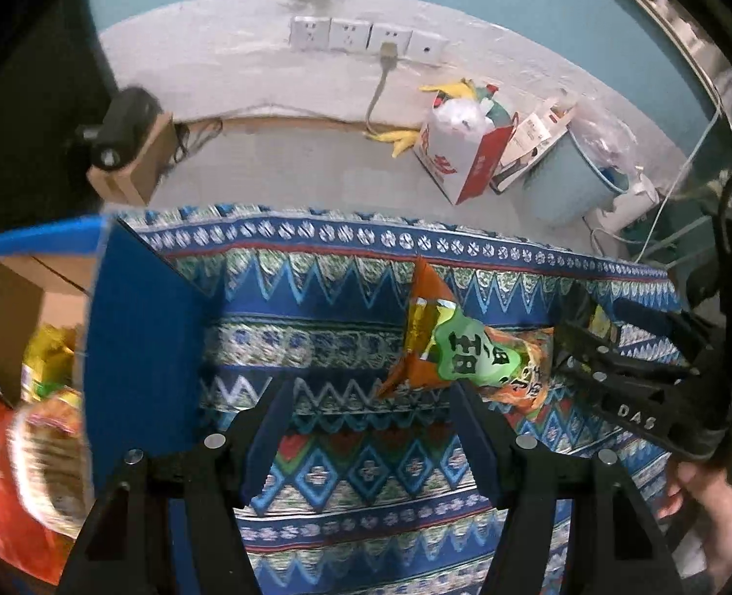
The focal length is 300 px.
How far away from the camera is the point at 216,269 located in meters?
0.187

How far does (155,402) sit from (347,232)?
6.32 inches

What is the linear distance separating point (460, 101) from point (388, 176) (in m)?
0.277

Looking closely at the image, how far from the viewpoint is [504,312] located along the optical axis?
0.232 metres

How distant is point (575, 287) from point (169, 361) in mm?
321

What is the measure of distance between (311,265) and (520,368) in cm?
15.2

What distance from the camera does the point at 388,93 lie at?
2.032 feet

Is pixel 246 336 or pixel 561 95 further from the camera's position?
pixel 561 95

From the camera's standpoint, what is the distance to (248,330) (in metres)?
0.178

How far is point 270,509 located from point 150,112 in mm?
877

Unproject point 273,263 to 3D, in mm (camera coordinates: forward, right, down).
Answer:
(194, -62, -23)

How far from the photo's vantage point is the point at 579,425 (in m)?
0.228

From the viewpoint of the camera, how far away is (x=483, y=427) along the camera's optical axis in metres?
0.083

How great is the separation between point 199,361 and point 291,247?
9.8cm

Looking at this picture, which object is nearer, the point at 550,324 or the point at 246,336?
the point at 246,336

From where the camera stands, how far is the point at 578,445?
0.727 feet

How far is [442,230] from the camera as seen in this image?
0.224m

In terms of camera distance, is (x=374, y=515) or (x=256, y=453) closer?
(x=256, y=453)

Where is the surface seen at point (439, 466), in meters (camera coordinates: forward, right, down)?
(0.193, 0.055, 0.126)

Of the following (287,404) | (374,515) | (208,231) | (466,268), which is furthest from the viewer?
(466,268)

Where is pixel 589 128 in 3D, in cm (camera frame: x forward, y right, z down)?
(47.0, 52.3, -40.0)

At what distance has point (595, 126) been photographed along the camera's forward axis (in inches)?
18.11

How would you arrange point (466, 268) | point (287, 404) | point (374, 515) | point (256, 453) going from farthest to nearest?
1. point (466, 268)
2. point (374, 515)
3. point (287, 404)
4. point (256, 453)
